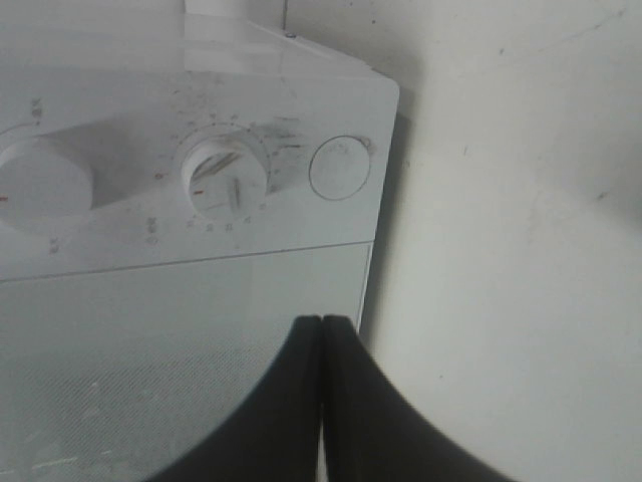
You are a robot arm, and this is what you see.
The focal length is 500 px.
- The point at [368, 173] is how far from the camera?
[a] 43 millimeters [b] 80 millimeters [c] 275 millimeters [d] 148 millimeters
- c
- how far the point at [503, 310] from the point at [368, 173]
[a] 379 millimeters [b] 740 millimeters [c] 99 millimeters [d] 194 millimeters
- c
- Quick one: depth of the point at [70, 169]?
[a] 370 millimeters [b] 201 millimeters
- b
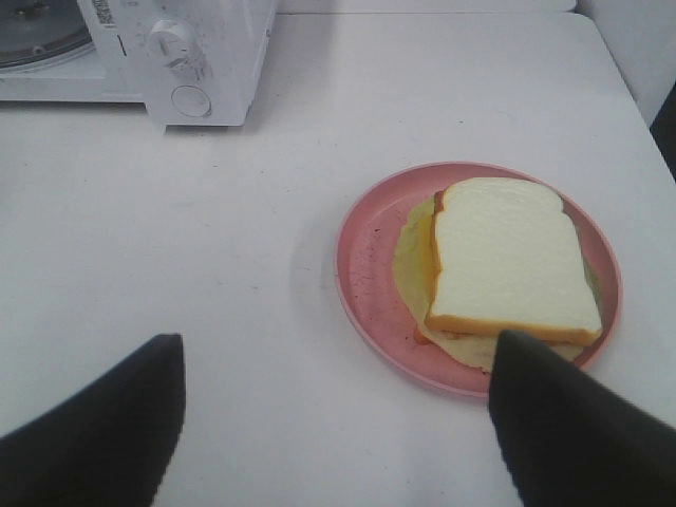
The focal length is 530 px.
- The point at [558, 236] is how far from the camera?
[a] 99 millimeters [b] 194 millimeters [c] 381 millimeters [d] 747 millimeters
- c
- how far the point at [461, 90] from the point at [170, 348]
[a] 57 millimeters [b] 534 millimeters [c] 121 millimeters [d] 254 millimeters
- b
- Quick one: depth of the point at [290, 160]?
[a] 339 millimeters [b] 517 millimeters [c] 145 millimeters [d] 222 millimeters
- b
